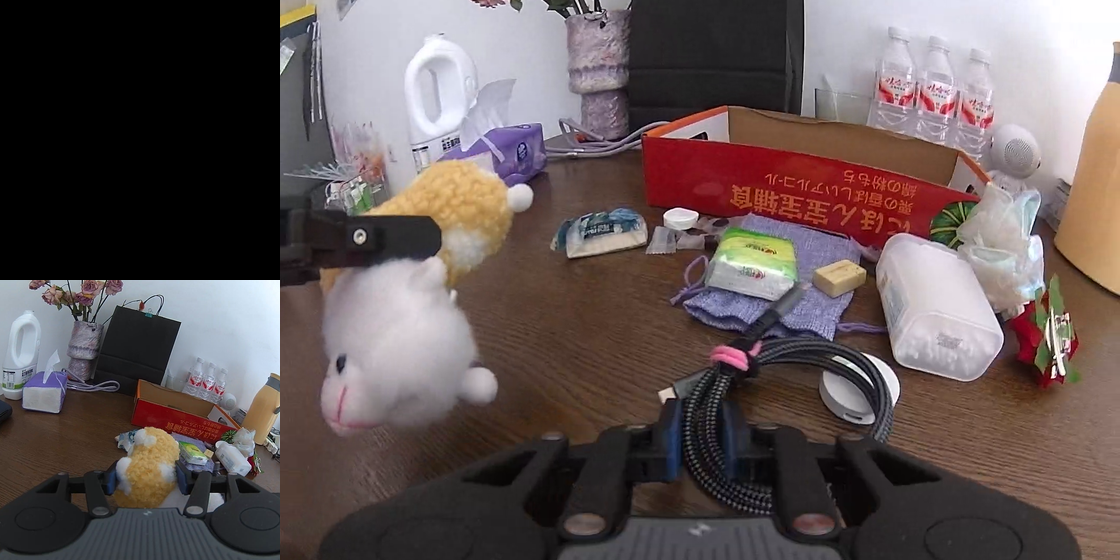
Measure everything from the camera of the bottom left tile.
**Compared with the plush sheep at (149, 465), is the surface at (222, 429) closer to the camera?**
No.

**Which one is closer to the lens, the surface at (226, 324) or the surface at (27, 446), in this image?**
surface at (27, 446)

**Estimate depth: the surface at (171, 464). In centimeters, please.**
13.4

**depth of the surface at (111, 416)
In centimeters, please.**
41.5

